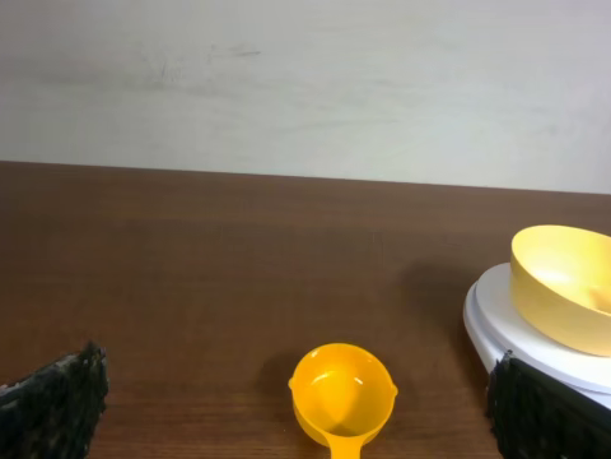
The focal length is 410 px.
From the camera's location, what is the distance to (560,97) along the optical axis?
584mm

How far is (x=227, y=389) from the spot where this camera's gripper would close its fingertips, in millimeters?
217

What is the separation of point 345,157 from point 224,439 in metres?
0.445

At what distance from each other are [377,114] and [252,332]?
0.378 metres

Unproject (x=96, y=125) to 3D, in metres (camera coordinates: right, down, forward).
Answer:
(-0.294, -0.145, 0.576)

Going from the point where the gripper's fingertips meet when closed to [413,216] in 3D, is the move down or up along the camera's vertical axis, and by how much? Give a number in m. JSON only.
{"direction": "up", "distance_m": 0.051}

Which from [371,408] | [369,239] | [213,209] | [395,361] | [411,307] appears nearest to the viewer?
[371,408]

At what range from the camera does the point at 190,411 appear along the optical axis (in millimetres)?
273

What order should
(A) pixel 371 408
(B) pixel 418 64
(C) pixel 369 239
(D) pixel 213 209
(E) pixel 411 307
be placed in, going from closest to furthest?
(A) pixel 371 408
(E) pixel 411 307
(C) pixel 369 239
(D) pixel 213 209
(B) pixel 418 64

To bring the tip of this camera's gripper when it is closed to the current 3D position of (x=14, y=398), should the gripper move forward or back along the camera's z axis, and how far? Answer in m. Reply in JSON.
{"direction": "back", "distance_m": 0.026}

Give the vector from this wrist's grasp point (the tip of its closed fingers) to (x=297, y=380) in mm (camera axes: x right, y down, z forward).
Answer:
(-4, 63, 170)

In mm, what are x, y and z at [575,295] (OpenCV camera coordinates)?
(223, 54, 339)

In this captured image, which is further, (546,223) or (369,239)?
(546,223)

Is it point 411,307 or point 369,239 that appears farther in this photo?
point 369,239

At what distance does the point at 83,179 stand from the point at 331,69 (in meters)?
0.370

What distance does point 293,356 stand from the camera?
0.322 metres

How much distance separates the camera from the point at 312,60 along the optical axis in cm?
54.7

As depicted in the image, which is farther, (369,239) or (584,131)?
(584,131)

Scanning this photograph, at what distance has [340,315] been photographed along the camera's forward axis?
1.207ft

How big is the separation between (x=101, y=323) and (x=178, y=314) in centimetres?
6.1

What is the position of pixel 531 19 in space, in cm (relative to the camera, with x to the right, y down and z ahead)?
(29.3, -27.1, 53.1)

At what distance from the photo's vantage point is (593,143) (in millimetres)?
620

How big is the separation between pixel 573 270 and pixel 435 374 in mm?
155

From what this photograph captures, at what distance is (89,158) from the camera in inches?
23.64

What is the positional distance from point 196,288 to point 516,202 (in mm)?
480

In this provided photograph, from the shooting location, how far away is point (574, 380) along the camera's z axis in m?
0.282

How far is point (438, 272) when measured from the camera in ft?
1.434
